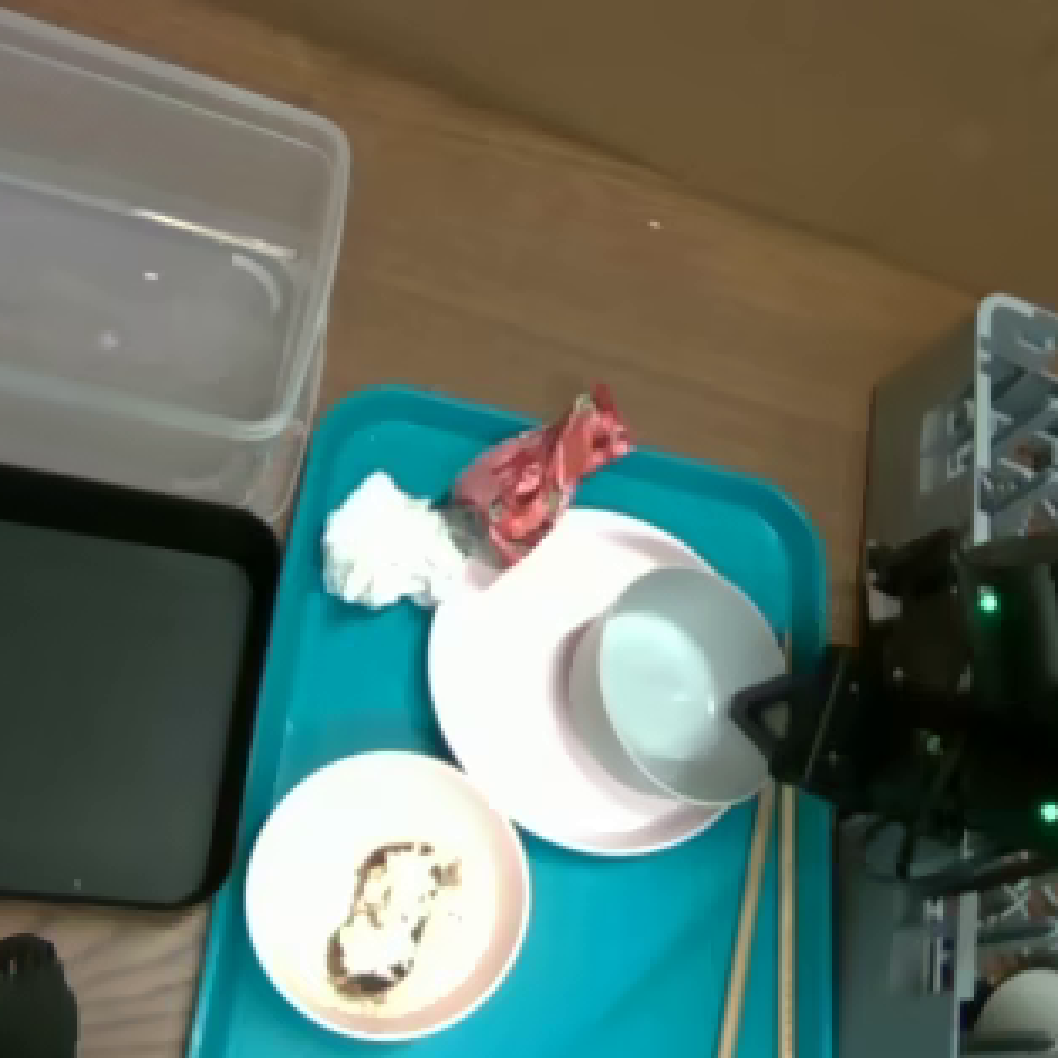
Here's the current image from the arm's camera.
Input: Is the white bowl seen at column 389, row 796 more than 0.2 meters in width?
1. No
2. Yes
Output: 1
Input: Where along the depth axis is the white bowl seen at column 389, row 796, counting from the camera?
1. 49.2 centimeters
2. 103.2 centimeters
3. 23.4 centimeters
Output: 1
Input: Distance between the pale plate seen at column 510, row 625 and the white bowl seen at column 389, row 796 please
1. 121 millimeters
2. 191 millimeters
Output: 1
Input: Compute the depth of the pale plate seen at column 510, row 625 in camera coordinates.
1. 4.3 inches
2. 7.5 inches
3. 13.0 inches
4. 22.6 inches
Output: 4
